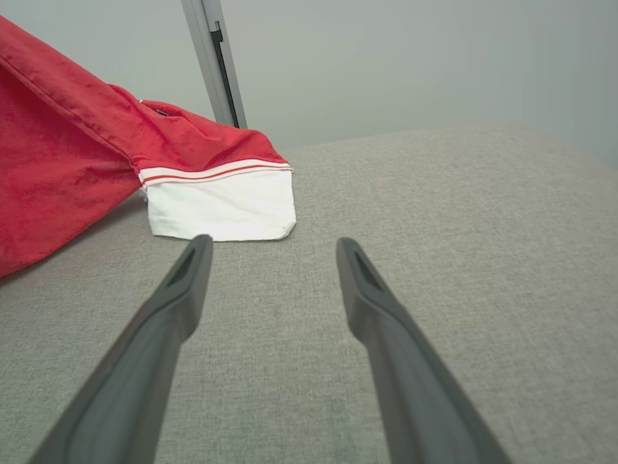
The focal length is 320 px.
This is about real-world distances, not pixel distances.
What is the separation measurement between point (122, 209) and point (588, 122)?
90.4cm

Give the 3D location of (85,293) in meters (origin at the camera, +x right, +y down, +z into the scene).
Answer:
(-0.172, 0.048, 0.226)

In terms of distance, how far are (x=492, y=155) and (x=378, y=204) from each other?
0.490 ft

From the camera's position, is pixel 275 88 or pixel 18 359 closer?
pixel 18 359

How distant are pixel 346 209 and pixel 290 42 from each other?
0.451 meters

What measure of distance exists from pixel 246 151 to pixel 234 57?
360mm

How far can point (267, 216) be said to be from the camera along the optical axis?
27.9 cm

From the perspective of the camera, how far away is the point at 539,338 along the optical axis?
7.06 inches

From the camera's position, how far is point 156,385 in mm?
61

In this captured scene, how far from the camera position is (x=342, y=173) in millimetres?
334

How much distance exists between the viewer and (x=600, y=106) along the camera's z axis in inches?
26.71

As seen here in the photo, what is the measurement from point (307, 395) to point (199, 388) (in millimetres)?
59

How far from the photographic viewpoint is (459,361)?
172 millimetres

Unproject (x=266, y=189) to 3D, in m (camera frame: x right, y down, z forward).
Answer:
(-0.044, -0.044, 0.317)

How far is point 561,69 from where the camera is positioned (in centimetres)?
63.1

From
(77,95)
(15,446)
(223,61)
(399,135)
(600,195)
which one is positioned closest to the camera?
(15,446)

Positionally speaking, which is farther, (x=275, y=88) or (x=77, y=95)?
(x=275, y=88)

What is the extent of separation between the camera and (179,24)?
0.545m

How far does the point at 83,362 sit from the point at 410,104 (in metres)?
0.684

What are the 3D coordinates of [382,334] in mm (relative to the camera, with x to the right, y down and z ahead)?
(17, 24, 76)

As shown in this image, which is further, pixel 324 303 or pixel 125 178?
pixel 125 178

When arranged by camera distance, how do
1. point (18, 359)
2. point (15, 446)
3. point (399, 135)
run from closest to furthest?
1. point (15, 446)
2. point (18, 359)
3. point (399, 135)

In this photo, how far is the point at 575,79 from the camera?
64.2cm
